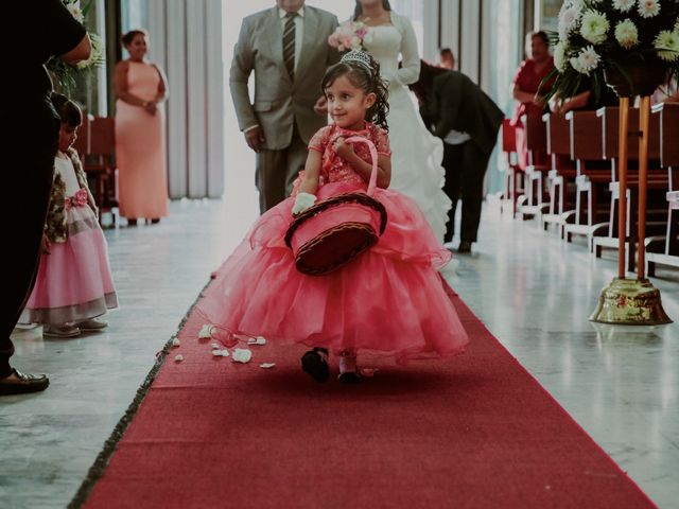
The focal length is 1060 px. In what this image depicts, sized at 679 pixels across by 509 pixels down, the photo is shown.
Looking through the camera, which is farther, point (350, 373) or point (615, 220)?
point (615, 220)

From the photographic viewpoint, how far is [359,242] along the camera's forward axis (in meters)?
3.24

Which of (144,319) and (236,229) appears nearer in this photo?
(144,319)

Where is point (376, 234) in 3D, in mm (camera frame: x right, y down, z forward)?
(113, -60, 3273)

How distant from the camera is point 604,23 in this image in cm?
472

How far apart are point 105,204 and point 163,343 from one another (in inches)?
311

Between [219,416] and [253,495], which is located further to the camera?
[219,416]

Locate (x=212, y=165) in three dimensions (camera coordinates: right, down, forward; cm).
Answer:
(-209, -146, 1750)

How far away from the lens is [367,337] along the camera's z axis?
3195 millimetres

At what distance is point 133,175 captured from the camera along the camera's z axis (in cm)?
1130

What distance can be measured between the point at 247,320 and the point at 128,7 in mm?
12951

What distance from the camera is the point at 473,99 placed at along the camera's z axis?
8172mm

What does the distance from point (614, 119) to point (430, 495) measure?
18.3ft

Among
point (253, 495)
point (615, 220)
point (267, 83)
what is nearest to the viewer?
point (253, 495)

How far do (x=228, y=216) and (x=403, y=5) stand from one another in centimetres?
607

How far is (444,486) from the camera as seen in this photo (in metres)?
2.31

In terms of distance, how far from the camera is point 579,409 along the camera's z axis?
311cm

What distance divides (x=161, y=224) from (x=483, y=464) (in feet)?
30.8

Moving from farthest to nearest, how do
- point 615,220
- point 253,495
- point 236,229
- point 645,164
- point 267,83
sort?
point 236,229
point 615,220
point 267,83
point 645,164
point 253,495

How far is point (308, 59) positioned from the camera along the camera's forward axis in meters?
5.83

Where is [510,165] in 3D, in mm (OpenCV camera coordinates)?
(2155, -1114, 13383)

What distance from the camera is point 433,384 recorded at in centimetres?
340

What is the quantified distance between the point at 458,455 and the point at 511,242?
6.79 metres
